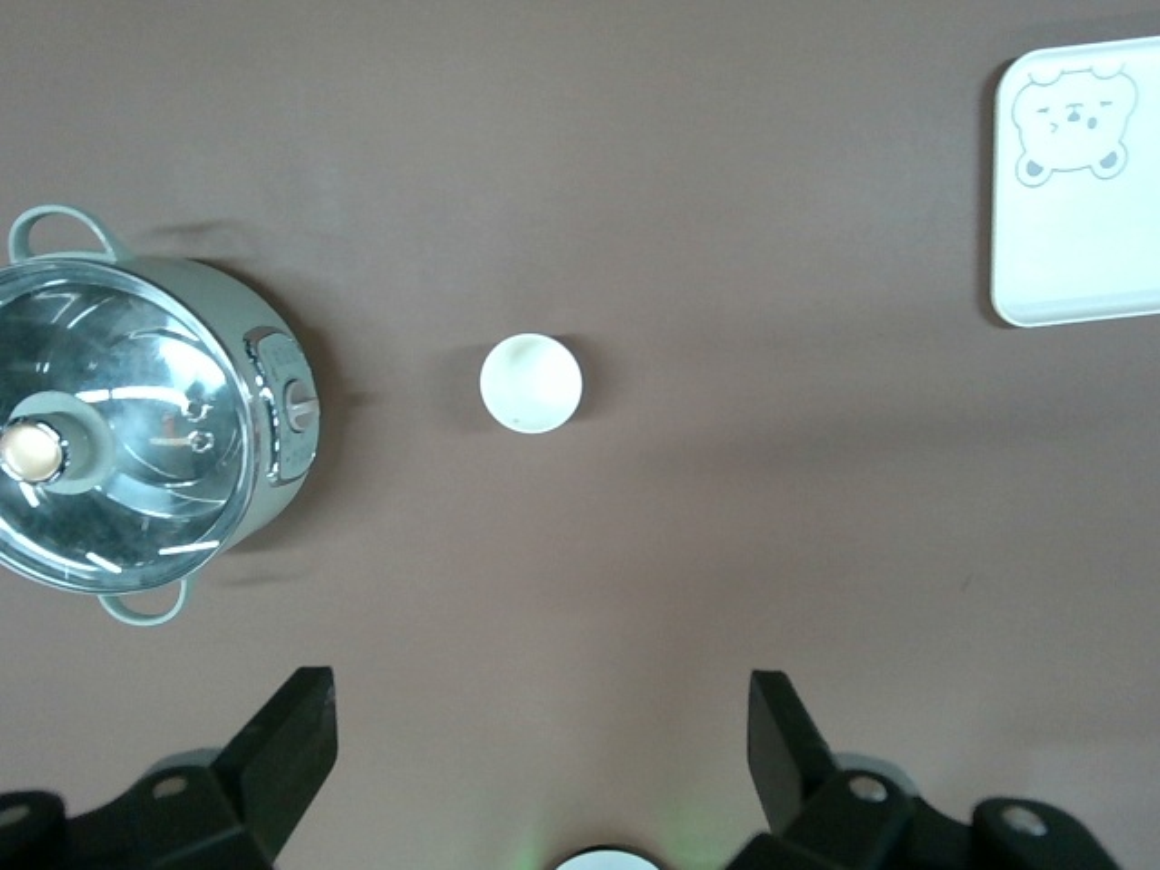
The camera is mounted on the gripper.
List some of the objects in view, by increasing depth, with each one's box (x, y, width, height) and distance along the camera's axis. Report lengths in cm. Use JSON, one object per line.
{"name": "white round object", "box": [0, 422, 65, 62], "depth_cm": 44.2}
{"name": "electric cooking pot", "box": [0, 205, 319, 420], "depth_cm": 53.8}
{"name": "white round object", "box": [480, 334, 102, 99], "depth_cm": 54.0}
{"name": "white rectangular tray", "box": [991, 36, 169, 290], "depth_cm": 58.7}

